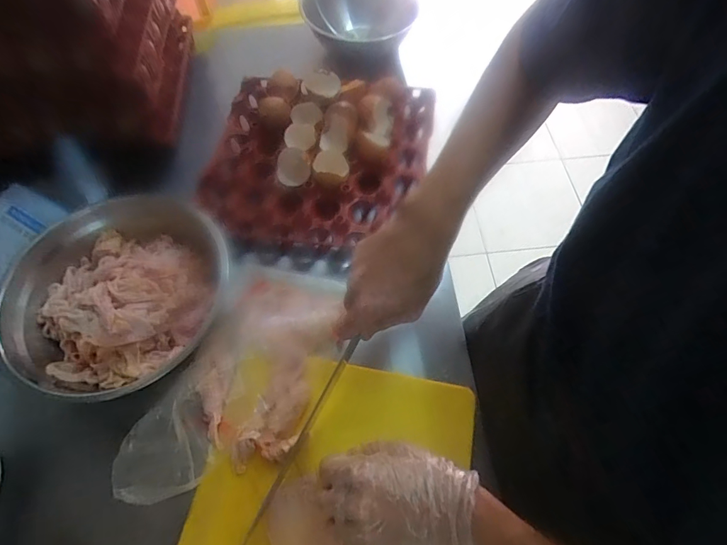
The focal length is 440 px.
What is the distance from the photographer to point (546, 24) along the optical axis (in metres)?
0.33

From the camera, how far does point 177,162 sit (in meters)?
0.61

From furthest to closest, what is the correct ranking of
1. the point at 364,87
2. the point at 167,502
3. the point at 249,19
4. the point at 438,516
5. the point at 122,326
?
the point at 249,19 > the point at 364,87 > the point at 122,326 > the point at 167,502 > the point at 438,516

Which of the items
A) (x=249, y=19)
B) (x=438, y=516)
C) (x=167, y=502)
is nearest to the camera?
(x=438, y=516)

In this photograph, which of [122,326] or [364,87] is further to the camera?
[364,87]

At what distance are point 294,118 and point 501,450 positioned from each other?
0.46 metres

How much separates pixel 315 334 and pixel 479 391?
0.588 ft

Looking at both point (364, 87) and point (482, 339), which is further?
point (364, 87)

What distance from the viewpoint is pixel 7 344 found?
1.343 feet

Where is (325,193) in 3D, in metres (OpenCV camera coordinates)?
(-0.047, -0.096, 0.530)

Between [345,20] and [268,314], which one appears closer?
[268,314]

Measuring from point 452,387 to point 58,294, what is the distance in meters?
0.44

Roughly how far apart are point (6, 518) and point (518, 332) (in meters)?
0.49

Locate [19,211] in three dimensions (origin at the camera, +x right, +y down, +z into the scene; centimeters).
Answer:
(-40.6, -7.2, 51.4)

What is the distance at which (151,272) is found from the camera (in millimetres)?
473

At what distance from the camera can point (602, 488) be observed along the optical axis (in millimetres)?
323

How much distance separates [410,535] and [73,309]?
385mm

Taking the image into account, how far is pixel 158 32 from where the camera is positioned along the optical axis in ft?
2.04

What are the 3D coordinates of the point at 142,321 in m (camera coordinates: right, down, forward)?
(-0.224, 0.050, 0.443)

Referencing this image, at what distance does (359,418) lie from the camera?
429mm

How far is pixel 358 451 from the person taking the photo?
36.3cm

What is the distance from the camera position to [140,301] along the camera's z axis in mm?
450

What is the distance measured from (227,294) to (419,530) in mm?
312
